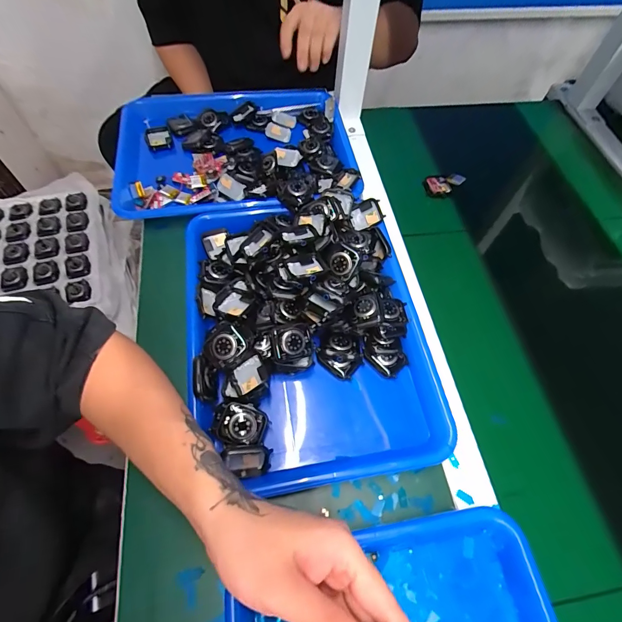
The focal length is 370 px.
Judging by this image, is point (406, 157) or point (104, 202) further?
point (104, 202)

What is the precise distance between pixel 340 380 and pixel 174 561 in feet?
0.719

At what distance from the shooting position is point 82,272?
62.9cm

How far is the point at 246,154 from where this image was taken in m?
0.527

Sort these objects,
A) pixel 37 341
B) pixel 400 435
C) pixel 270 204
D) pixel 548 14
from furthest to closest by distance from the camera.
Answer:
pixel 548 14, pixel 270 204, pixel 400 435, pixel 37 341

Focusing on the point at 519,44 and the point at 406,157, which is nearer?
the point at 406,157

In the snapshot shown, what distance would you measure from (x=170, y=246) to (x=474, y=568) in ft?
1.573

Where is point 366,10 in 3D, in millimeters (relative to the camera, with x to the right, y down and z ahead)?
(72, -395, 480)

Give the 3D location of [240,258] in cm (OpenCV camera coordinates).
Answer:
(-8.5, -6.3, 43.6)

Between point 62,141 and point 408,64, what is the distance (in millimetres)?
1133

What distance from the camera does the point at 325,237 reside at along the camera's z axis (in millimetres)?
426

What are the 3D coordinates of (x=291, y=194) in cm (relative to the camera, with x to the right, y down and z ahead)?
(-2.5, -14.8, 46.1)

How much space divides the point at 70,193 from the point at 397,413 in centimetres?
73.5

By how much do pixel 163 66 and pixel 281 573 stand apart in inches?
41.98

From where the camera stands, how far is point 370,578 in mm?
214

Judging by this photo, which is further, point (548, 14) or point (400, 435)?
point (548, 14)

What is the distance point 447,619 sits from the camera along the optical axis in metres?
0.296

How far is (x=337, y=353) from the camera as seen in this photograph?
384 mm

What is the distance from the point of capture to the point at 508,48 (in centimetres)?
115.0

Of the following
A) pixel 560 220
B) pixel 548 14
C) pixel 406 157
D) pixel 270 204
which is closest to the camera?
pixel 270 204

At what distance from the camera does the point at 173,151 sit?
55.8 cm

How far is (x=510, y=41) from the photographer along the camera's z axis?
1128 millimetres

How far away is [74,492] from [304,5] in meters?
0.733
